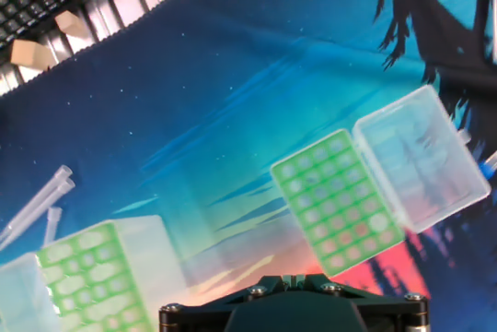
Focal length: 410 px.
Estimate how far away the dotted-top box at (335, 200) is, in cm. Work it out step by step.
True span: about 12.2 cm
Edge pixels: (306, 147), (367, 258)
Span in pixels = sqrt((367 - 306)^2 + (258 - 147)^2) = 127 px
Depth = focal length * true span / span in pixels = 410 * 12.2 / 127 = 39.4 cm
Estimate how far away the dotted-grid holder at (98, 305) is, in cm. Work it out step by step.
True span: about 8.6 cm
Edge pixels: (53, 304), (132, 275)
Span in pixels = sqrt((132 - 53)^2 + (304 - 275)^2) = 84 px
Depth = focal length * true span / span in pixels = 410 * 8.6 / 84 = 42.0 cm
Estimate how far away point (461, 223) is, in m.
0.528
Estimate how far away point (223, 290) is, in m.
0.546
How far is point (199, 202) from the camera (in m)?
0.552
